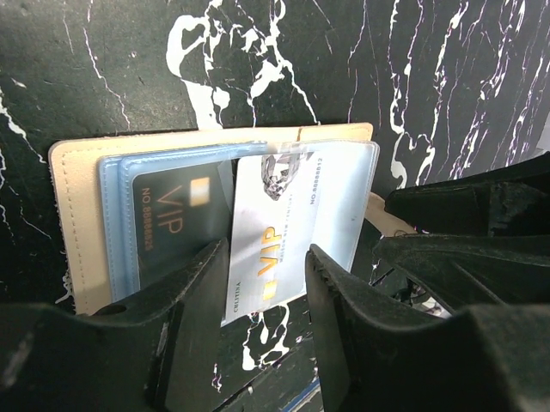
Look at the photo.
L/R offset to the pale VIP card located at (278, 192) from the tips, in m?
Answer: Right by 0.006 metres
How far laterally do the gripper fingers have to travel to be aligned with the dark VIP card located at (182, 205)?
[A] left by 0.031 metres
[B] right by 0.031 metres
Answer: [A]
how far ahead of the gripper tips is the pale VIP card located at (278, 192) along its axis
[A] 0.049 metres
[B] 0.025 metres
Answer: [B]
